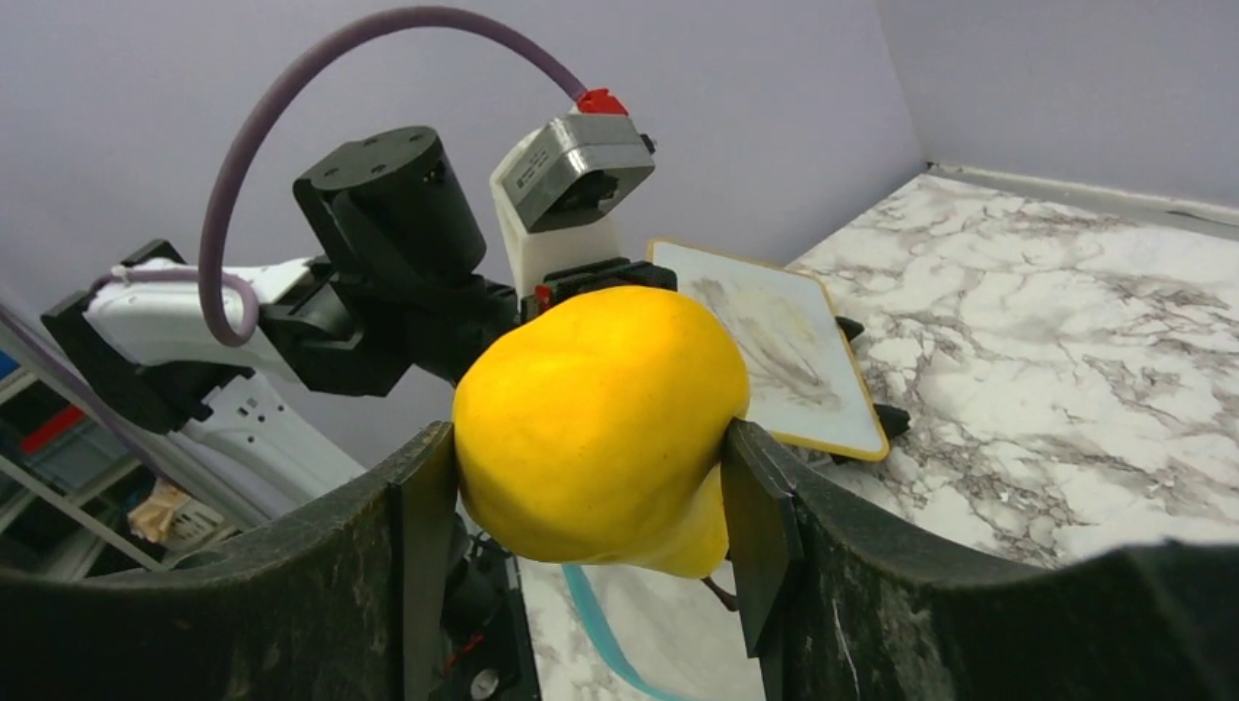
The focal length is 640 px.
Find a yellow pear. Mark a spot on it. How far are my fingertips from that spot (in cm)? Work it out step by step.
Where the fingertips would meet: at (594, 433), depth ≈ 14.9 cm
Yellow pear: at (604, 395), depth ≈ 12.4 cm
Ahead = object depth − fingertip depth = 12.4 − 14.9 = -2.5 cm
Right of the fingertips ≈ 0.3 cm
Down from the fingertips ≈ -1.0 cm
Total distance = √(ahead² + right² + down²) = √((-2.5)² + 0.3² + (-1.0)²) = 2.7 cm
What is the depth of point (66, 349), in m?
0.431
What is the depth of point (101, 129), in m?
0.621
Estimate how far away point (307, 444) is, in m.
0.531
